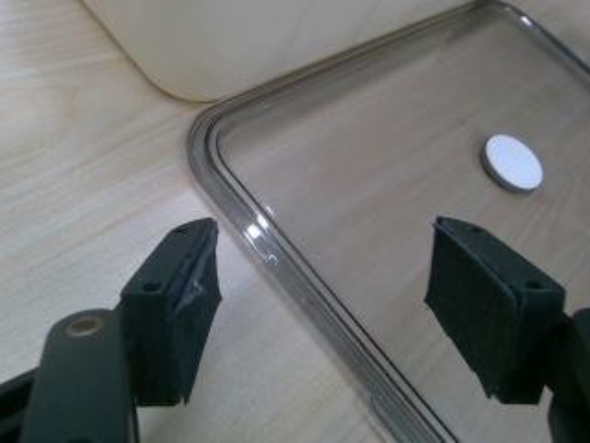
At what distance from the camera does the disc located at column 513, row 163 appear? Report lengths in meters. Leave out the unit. 0.215
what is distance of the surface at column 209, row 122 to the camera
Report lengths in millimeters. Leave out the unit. 172
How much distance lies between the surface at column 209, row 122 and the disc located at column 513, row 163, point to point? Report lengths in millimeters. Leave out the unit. 160
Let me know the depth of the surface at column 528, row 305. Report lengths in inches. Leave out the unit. 2.7
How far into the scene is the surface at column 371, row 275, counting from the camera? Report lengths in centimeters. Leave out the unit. 16.2
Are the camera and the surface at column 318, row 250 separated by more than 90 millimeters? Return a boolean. true
